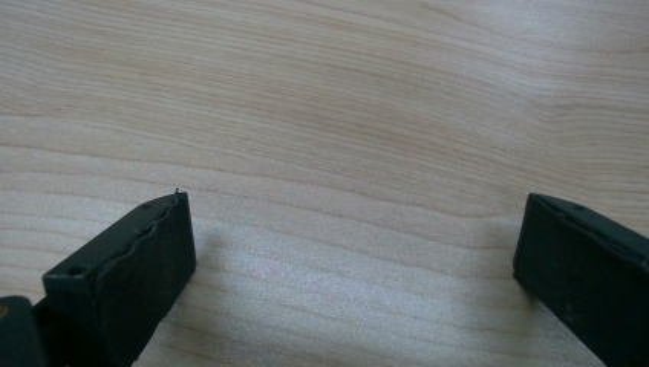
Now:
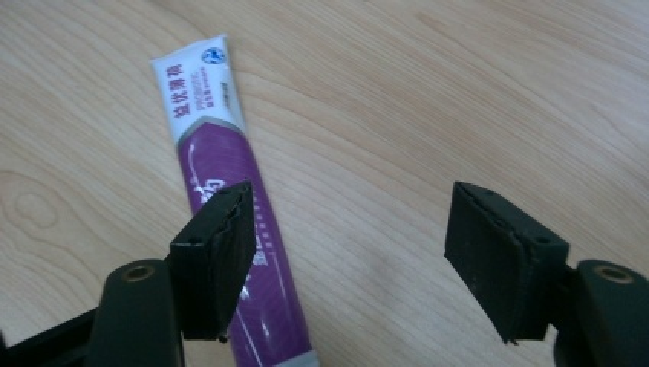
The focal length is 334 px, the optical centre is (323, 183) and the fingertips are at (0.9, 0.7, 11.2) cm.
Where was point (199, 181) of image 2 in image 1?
out of view
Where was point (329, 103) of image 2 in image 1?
[63, 114]
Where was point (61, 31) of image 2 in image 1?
out of view
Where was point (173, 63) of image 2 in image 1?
out of view
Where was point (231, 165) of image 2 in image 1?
out of view
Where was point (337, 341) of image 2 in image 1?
out of view
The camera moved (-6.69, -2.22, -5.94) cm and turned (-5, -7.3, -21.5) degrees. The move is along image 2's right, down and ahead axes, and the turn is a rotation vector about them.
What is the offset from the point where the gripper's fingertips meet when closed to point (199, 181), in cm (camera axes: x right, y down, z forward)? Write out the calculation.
Match in image 1: out of view, so can't triangulate
Estimated depth ~ 14.6 cm
Right of the camera = (x - centre x) * depth / focal length = (199 - 323) * 14.6 / 334 = -5.4 cm
Down from the camera = (y - centre y) * depth / focal length = (181 - 183) * 14.6 / 334 = -0.1 cm
Offset = (right, down, depth) - fingertips = (-5.4, -0.1, 14.6) - (0.9, 0.7, 11.2) = (-6.3, -0.8, 3.4) cm
Would the fingertips close on that exact spot? no
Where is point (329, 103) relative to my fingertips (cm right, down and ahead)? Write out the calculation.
Match in image 1: (63, 114)
Lens distortion: small
With the camera's turn undone = (63, 114) rotated by (5, 7.3, 21.5) degrees = (163, 11)
Parallax in x = 163 - 329 = -166 px
Pixels from centre = 163 - 323 = -160 px
Depth = (focal length * move right - pixels from centre * move ahead) / parallax = (334 * (-6.69) - (-160) * (-5.94)) / (-166) = (-2234.46 - 950.4) / (-166) = -3184.86 / (-166) = 19.2 cm
Right of the camera = (x - centre x) * depth / focal length = (329 - 323) * 19.2 / 334 = 0.3 cm
Down from the camera = (y - centre y) * depth / focal length = (103 - 183) * 19.2 / 334 = -4.6 cm
Offset = (right, down, depth) - fingertips = (0.3, -4.6, 19.2) - (0.9, 0.7, 11.2) = (-0.6, -5.3, 8.0) cm
Would the fingertips close on that exact spot? no
